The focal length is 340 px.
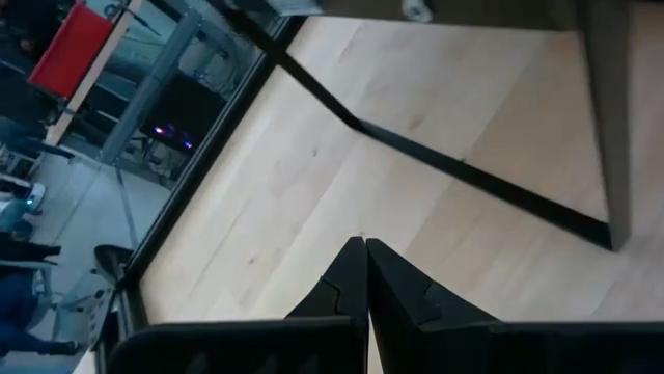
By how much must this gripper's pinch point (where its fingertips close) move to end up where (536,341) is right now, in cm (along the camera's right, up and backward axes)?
(1.1, 0.4, 7.5)

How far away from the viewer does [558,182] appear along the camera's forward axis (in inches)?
6.75

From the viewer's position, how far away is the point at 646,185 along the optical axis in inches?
5.88

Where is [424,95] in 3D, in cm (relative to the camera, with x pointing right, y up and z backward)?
(6.8, 7.1, -25.1)

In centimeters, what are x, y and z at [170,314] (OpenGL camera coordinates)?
(-17.0, -12.8, -34.6)

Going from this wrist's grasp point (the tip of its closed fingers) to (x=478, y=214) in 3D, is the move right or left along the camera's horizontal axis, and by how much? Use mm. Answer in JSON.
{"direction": "right", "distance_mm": 72}

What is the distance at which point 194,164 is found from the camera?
435mm

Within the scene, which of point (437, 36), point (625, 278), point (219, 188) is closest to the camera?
point (625, 278)

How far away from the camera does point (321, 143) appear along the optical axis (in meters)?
0.306

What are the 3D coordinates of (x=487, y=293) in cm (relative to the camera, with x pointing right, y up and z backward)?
(7.8, -5.3, -17.2)

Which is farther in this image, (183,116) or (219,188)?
(183,116)

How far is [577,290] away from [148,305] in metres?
0.409

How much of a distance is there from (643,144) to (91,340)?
0.577 m

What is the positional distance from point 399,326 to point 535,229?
13.5 centimetres

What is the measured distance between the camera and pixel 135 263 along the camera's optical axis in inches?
17.01

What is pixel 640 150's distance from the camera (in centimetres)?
15.6

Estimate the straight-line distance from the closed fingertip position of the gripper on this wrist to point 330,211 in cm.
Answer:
15.4

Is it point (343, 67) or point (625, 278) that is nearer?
point (625, 278)

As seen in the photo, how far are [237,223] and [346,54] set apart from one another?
202mm

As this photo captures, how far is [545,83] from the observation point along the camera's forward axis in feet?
0.645

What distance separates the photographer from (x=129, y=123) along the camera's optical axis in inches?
88.92

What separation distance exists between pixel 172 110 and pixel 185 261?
2.038 m

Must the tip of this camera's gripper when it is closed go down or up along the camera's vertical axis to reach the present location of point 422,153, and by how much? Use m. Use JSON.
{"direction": "up", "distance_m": 0.045}

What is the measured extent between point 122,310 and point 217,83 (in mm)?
2087

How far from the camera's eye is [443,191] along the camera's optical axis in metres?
0.210

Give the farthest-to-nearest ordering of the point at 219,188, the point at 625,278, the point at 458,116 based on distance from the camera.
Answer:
1. the point at 219,188
2. the point at 458,116
3. the point at 625,278

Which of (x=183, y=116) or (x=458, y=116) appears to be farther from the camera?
(x=183, y=116)
